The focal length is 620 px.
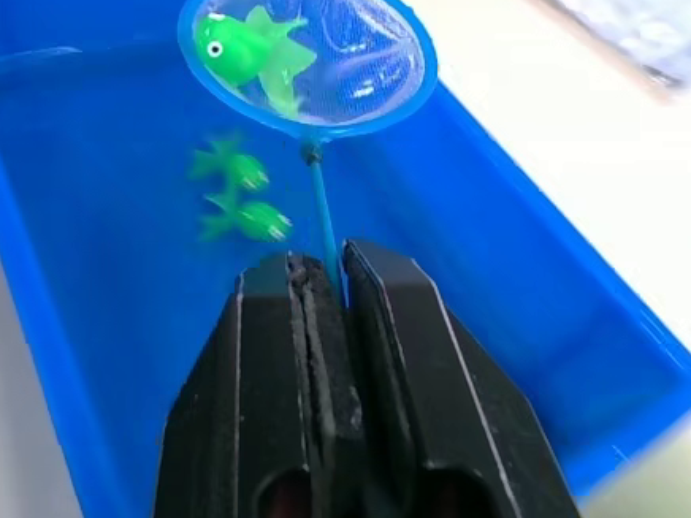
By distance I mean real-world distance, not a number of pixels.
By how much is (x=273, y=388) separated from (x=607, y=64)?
0.423 metres

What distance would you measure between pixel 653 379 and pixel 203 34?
0.178 meters

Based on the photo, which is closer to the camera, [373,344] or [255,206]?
[373,344]

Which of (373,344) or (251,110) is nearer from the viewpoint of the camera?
(373,344)

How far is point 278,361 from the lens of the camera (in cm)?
6.4

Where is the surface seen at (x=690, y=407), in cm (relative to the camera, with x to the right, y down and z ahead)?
(10.4, 4.5, 20.0)

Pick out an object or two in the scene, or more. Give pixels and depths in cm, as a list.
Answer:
- green fish (251, 53): 16.3 cm

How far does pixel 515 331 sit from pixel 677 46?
305mm

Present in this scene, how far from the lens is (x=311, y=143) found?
0.164 meters

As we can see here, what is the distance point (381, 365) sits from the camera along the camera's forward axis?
0.067 metres

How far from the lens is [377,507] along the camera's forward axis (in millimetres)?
63

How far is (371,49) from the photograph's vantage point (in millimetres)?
175

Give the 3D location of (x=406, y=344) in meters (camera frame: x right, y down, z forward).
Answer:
(0.006, 0.009, 0.067)

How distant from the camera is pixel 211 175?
0.860ft

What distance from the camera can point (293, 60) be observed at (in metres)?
0.168

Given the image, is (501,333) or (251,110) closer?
(251,110)

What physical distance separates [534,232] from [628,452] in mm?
81

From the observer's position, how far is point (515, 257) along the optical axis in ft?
0.799
